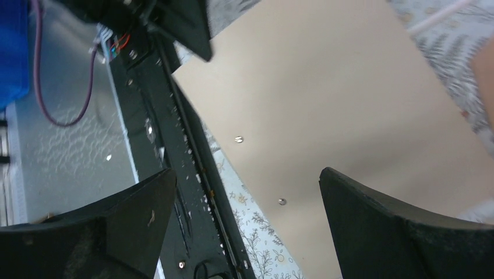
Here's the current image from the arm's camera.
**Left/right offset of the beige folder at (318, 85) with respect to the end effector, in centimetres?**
right: 6.9

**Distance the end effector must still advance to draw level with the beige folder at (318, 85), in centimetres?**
12.2

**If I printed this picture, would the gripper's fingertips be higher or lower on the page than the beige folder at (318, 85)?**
lower

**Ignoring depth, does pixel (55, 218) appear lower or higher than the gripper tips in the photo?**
lower

